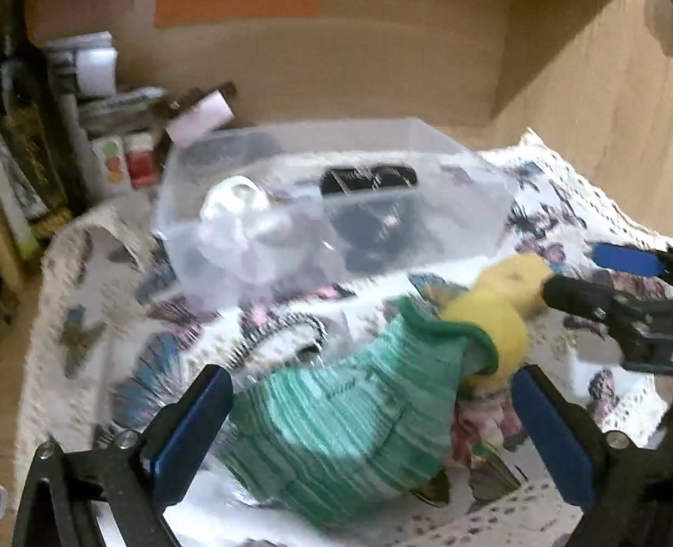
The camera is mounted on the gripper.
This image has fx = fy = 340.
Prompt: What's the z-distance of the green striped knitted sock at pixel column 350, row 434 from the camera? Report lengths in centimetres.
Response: I'd say 10.9 cm.

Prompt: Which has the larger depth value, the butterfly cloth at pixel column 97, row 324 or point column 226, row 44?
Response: Point column 226, row 44 is the farther one.

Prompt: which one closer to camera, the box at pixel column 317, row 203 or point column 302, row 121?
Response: That would be the box at pixel column 317, row 203.

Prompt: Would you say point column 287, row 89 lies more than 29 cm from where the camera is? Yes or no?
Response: Yes

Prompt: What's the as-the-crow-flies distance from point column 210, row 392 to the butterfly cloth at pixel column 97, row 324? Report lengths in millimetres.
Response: About 167 mm, straight-line.

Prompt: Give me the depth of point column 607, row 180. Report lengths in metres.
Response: Estimated at 0.316 m.

